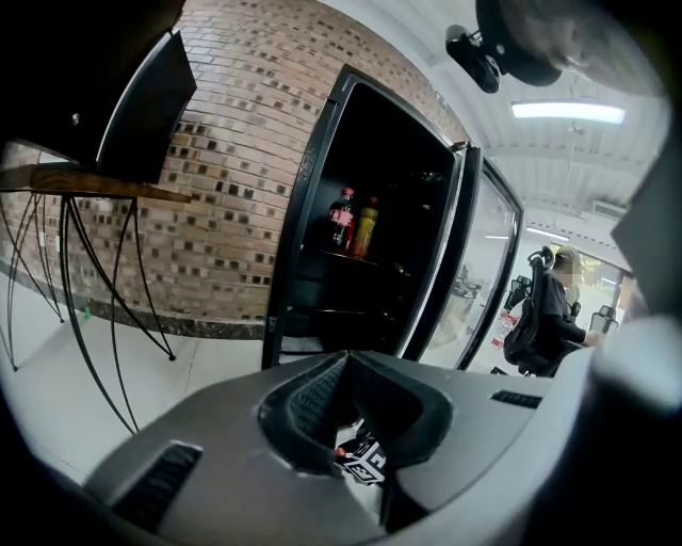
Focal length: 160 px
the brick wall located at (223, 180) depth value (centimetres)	59.0
